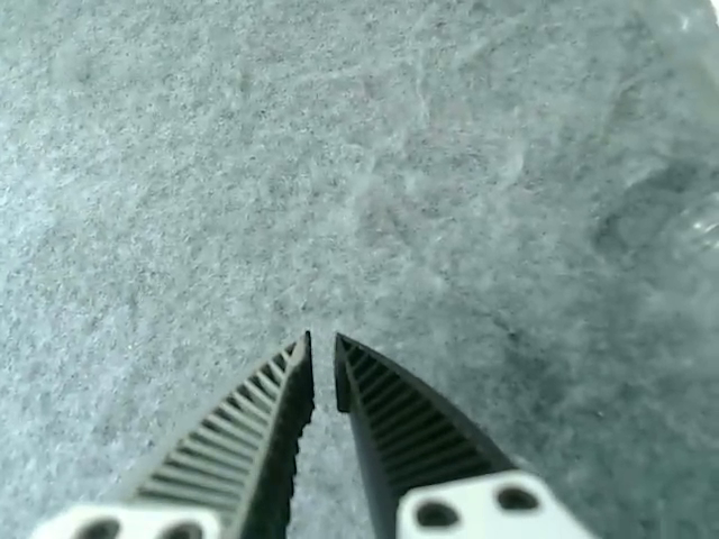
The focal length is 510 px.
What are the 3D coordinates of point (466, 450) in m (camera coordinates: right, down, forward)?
(0.018, 0.030, 0.085)

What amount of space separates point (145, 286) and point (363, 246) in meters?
0.08

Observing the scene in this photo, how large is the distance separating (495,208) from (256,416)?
0.10 m

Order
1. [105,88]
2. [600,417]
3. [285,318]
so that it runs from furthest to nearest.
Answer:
[105,88], [285,318], [600,417]

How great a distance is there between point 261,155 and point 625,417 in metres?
0.14

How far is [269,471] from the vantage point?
8.7cm

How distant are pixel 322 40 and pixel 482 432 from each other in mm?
164

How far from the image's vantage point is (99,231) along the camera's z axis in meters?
0.20

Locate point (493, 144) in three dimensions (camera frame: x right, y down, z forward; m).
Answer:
(0.043, -0.041, 0.162)

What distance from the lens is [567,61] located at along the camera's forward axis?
0.16 metres

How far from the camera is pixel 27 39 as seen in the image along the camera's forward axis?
10.15 inches

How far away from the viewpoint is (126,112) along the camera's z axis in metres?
0.22

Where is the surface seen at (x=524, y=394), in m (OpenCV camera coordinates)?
(0.045, 0.033, 0.137)

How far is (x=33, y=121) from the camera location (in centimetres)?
23.6

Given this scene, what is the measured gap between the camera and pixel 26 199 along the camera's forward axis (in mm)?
221

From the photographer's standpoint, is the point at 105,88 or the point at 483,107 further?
the point at 105,88

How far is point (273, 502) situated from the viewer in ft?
0.29

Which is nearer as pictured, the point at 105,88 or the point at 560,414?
the point at 560,414

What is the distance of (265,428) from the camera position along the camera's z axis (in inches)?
3.70

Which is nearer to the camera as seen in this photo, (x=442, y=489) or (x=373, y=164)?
(x=442, y=489)

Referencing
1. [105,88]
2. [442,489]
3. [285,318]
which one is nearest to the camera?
[442,489]

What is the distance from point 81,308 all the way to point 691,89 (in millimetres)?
218

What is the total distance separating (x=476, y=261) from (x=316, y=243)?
0.05 m
